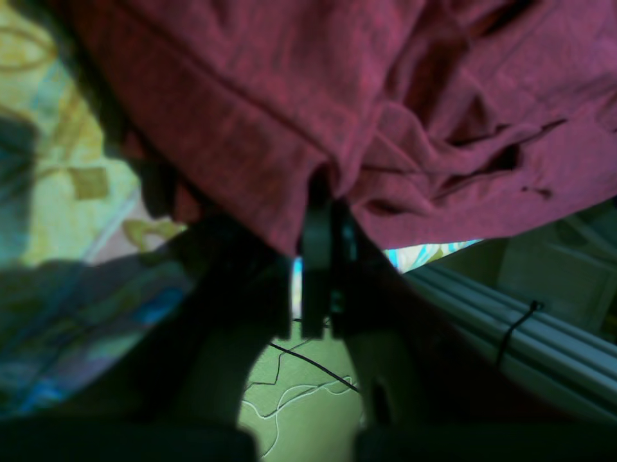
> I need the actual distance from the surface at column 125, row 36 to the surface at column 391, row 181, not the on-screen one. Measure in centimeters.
9.1 cm.
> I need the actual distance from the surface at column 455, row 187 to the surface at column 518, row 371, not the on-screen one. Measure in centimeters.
19.9 cm.
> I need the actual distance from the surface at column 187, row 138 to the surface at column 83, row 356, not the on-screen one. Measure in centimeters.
6.4 cm.
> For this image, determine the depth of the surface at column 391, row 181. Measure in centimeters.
12.8 cm.
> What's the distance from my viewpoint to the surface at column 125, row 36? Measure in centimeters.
6.9 cm.
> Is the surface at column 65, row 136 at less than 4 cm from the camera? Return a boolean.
False
